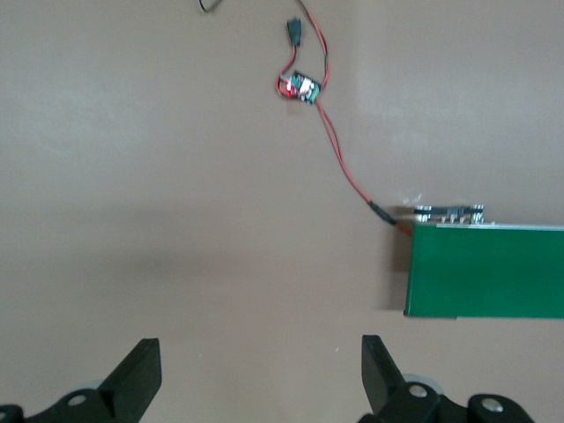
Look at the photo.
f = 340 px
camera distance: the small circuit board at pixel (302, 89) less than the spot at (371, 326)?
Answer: yes
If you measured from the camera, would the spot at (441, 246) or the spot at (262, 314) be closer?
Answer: the spot at (441, 246)
